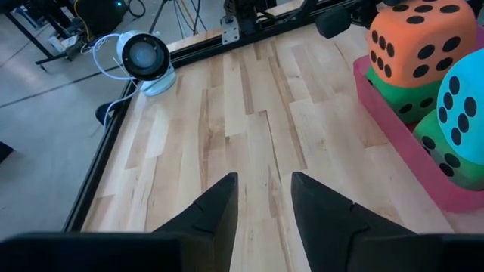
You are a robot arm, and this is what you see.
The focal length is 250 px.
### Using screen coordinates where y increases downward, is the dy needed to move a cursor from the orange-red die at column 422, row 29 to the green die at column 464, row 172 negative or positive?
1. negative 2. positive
2.

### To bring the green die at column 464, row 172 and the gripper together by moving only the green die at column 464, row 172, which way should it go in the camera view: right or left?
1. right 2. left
2.

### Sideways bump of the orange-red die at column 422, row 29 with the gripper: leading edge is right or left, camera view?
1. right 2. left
1.

